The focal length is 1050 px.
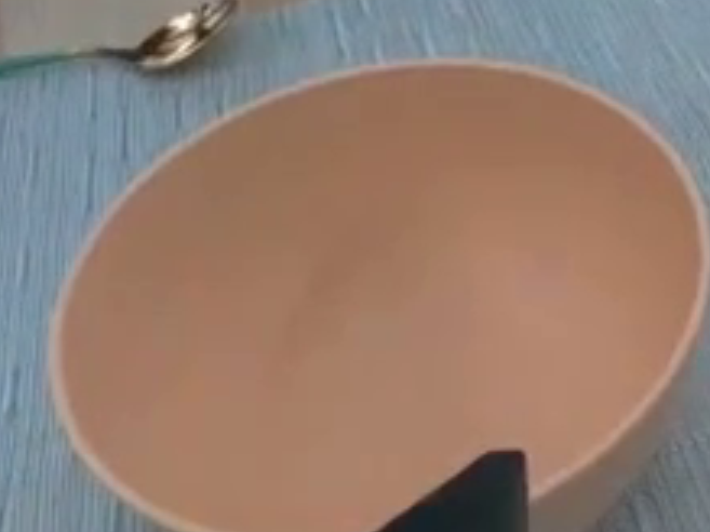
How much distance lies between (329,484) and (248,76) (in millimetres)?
190

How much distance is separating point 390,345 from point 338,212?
0.039 m

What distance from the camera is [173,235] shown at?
27.6 cm

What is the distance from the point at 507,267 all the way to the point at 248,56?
0.167 metres

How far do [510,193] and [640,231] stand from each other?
43mm

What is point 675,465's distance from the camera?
0.254m

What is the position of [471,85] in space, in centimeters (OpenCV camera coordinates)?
(3.1, -4.7, 27.6)

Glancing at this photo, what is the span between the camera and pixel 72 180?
38.3 centimetres

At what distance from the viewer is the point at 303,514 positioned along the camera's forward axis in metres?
0.255

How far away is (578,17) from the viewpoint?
15.30 inches

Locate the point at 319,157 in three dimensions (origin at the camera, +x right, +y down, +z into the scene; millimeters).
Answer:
(-8, -28, 289)

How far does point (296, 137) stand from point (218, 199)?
1.01 inches

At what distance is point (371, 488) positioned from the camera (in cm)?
26.0

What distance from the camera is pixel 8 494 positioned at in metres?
0.299

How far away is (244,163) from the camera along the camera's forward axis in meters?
0.284

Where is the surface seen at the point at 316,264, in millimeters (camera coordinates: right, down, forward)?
(-9, 0, 293)

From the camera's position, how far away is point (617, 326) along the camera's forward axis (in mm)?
261
